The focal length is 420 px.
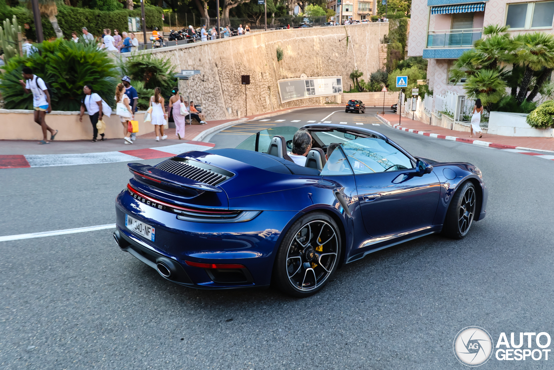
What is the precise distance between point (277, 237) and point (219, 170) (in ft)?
2.45

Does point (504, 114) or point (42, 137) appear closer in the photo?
point (42, 137)

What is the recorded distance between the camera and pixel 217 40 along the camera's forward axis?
3475cm

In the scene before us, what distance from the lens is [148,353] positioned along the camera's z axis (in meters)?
2.54

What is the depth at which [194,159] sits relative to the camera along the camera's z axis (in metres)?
3.70

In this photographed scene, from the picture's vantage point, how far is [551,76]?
25641 millimetres

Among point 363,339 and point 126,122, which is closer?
point 363,339

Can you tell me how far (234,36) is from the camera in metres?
38.9

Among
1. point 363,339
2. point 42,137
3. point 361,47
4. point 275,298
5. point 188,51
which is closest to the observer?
point 363,339

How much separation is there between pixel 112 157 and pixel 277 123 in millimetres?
19654

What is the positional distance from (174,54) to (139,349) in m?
27.6

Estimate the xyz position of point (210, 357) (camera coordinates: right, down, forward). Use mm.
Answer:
(-397, 1031, 2529)

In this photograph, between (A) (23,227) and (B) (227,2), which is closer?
(A) (23,227)

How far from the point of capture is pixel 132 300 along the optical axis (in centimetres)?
317

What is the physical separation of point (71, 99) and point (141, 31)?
97.9ft

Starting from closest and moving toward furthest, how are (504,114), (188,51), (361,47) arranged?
1. (504,114)
2. (188,51)
3. (361,47)

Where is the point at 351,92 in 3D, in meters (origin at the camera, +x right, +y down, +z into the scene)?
(11.46, -14.09, 64.62)

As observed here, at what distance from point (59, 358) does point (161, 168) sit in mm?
1694

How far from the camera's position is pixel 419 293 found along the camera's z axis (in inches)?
137

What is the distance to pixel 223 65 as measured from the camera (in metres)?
35.6

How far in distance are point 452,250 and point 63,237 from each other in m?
4.11

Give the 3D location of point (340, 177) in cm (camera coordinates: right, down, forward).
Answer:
(55, -7, 364)

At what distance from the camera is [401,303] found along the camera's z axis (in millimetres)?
3297
